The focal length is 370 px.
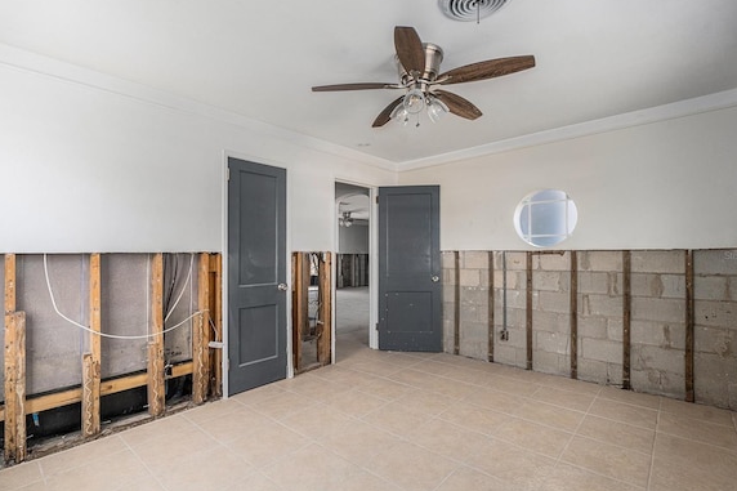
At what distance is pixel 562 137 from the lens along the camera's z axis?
408cm

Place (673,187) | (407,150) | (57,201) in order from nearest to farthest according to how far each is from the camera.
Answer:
1. (57,201)
2. (673,187)
3. (407,150)

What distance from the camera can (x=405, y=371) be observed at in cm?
417

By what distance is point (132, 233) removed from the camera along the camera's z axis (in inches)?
114

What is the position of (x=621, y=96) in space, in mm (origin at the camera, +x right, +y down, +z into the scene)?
(2195, -1294, 3275)

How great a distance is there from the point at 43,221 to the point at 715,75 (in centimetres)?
509

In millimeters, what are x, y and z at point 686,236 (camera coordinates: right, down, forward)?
(2937, -78, 3472)

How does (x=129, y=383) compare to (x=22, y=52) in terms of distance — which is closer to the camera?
(x=22, y=52)

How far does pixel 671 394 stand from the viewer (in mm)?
3489

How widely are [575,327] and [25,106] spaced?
5189mm

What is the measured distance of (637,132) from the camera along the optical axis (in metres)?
3.71

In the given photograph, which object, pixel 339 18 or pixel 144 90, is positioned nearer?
pixel 339 18

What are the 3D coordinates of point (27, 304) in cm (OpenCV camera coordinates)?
(-238, 42, 247)

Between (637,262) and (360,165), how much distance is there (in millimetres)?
3300

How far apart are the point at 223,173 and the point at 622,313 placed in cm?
419

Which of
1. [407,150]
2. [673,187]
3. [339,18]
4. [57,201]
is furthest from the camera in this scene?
[407,150]

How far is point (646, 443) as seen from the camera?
2632mm

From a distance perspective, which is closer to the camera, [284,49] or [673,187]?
[284,49]

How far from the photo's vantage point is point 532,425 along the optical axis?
9.47ft

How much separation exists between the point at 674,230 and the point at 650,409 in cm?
166

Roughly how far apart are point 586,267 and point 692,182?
1.16m

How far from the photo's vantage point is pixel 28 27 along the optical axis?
7.18 ft

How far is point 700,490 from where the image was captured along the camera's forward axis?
2124 mm
